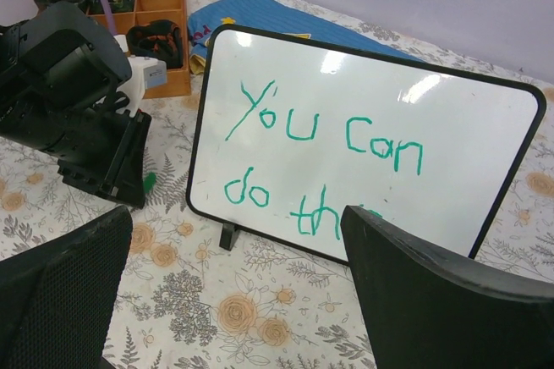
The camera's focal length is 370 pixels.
- How far off are the gripper fingertips from the whiteboard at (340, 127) in millimetres?
- Roughly 228 mm.
